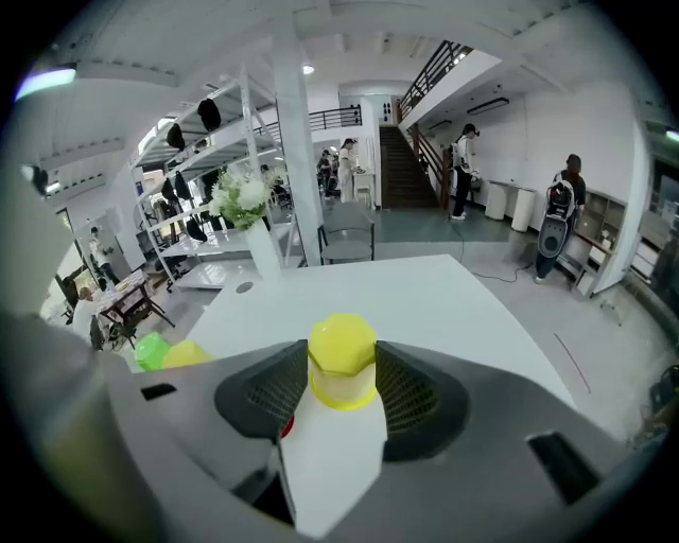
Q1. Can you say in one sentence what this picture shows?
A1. A gripper with dark, textured fingers is at a yellow cup over a white table, in a large white-walled room with people in the background.

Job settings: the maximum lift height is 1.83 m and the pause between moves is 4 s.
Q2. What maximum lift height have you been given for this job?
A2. The maximum lift height is 1.83 m.

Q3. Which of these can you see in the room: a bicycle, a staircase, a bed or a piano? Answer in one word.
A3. Staircase

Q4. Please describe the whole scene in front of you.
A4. My gripper is over a white table, with a yellow cup between its fingers and green and yellow cups off to the left. A white vase of pale flowers stands toward the far side of the table, near an empty chair. Beyond it are white metal shelves with dark items hanging from them, a staircase with railings, and several people standing around the room.

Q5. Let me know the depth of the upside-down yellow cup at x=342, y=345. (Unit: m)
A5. 0.110

